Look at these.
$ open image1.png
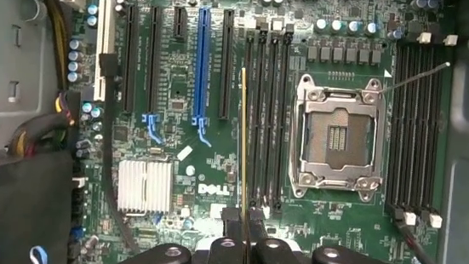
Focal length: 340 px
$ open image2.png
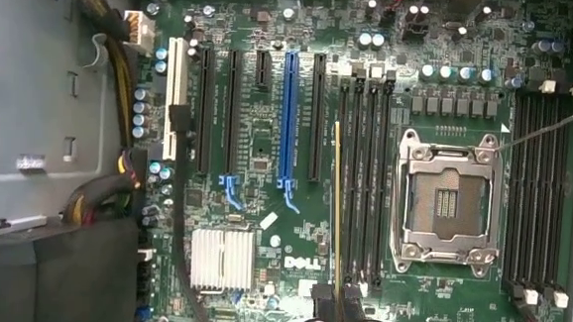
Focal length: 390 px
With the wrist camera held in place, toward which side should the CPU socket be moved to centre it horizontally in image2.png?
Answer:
Left.
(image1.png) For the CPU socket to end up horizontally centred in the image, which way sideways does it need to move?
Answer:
Left.
